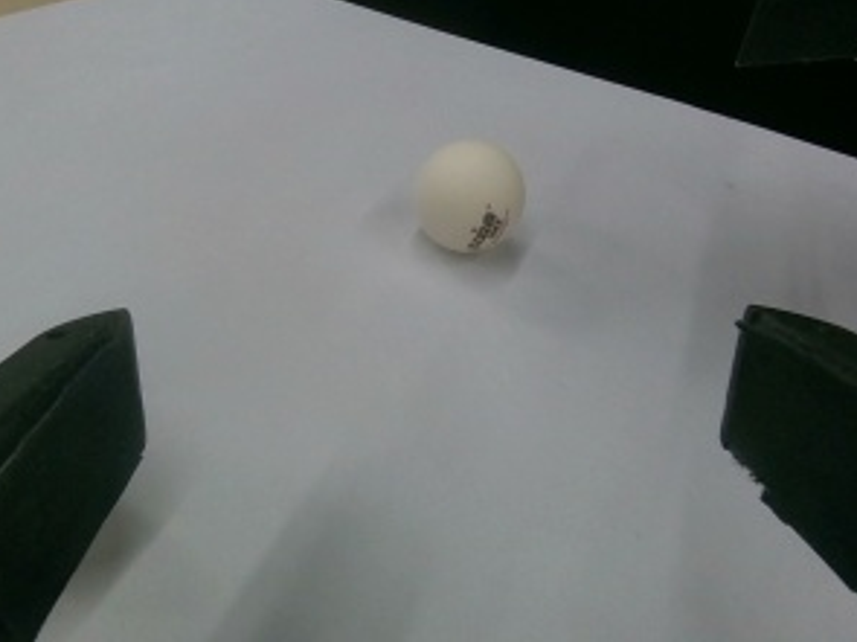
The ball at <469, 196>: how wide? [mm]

Approx. 38 millimetres

